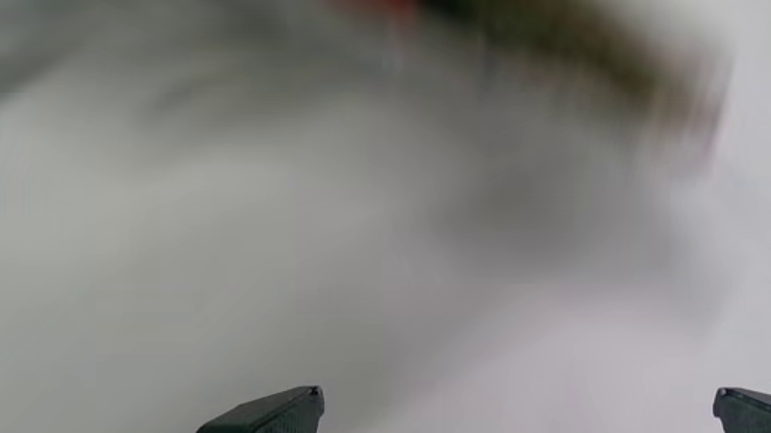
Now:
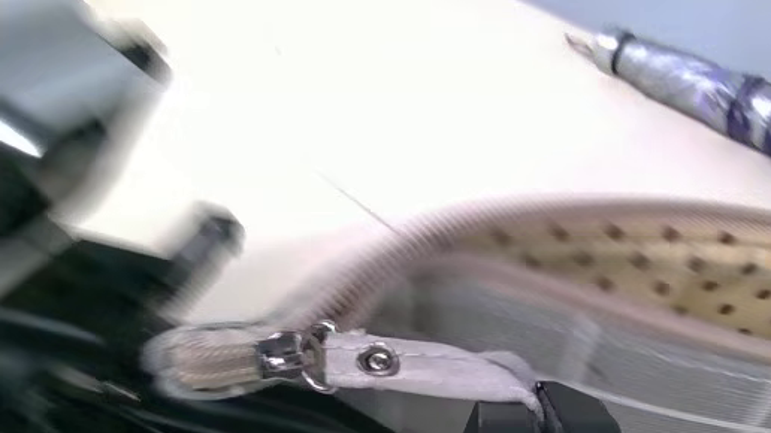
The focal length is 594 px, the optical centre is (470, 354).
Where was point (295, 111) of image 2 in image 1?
out of view
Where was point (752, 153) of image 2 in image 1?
out of view
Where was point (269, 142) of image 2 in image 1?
out of view
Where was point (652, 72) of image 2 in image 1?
out of view
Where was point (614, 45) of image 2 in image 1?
out of view
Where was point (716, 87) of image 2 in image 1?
out of view
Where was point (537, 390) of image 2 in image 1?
on the gripper
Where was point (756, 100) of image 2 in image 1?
out of view
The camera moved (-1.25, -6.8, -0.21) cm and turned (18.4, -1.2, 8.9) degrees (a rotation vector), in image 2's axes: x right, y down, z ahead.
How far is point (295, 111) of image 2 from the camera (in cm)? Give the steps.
Same point in image 1: out of view, so can't triangulate
Depth ~ 43.7 cm
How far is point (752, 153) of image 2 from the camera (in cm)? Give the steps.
Same point in image 1: out of view, so can't triangulate
Depth ~ 49.0 cm
